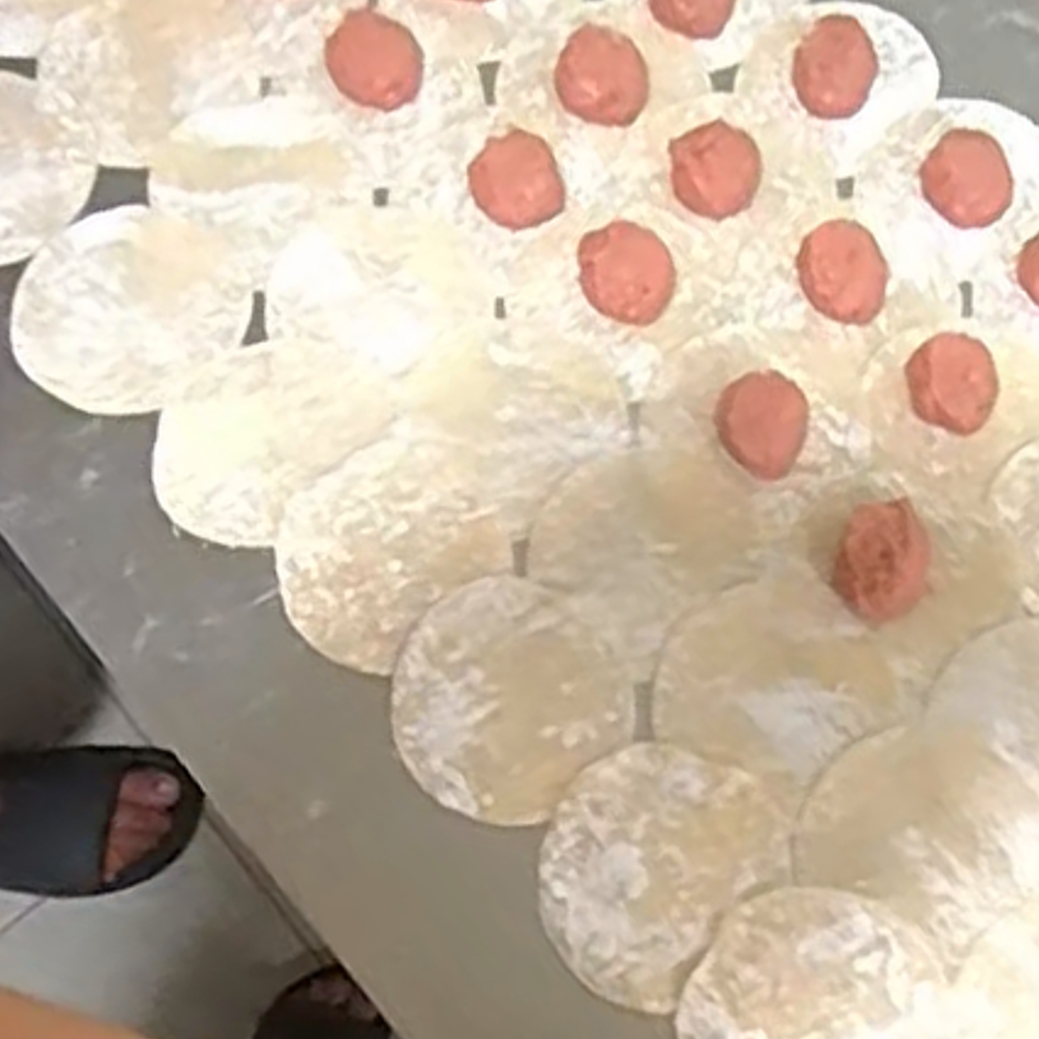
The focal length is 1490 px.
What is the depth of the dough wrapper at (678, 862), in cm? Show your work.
Edge pixels: (754, 774), (581, 983)
Actual size ≈ 8.9 cm
Size in the image = √((754 − 581)² + (983 − 774)²) = 271 px
Distance from the camera = focal length × actual size / size in the image = 1490 × 8.9 / 271 = 48.9 cm
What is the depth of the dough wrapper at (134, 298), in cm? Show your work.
Edge pixels: (10, 310), (251, 310)
Actual size ≈ 8.8 cm
Size in the image = 251 − 10 = 241 px
Distance from the camera = focal length × actual size / size in the image = 1490 × 8.8 / 241 = 54.4 cm
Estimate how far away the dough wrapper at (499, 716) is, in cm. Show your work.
Edge pixels: (416, 781), (590, 616)
Actual size ≈ 8.1 cm
Size in the image = √((590 − 416)² + (781 − 616)²) = 240 px
Distance from the camera = focal length × actual size / size in the image = 1490 × 8.1 / 240 = 50.3 cm
